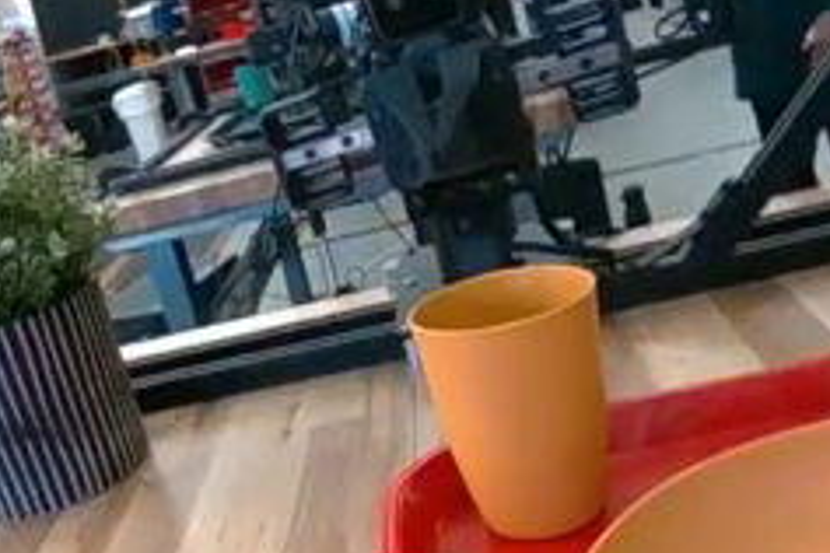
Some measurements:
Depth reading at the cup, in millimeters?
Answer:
455 mm
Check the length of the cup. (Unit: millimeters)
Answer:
116 mm
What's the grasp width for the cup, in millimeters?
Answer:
70 mm
